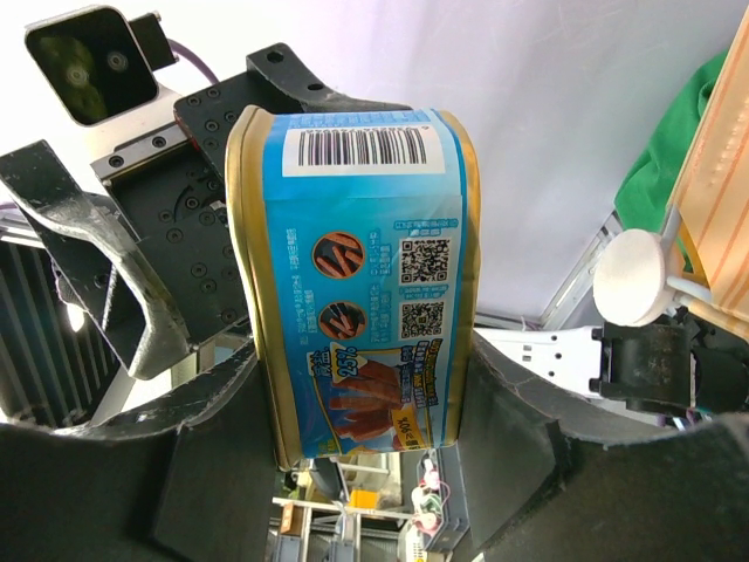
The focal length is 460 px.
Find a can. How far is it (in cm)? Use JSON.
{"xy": [356, 281], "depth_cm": 9.9}
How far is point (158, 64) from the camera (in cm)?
21.7
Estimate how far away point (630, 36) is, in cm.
52.5
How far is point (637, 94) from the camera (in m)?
0.567
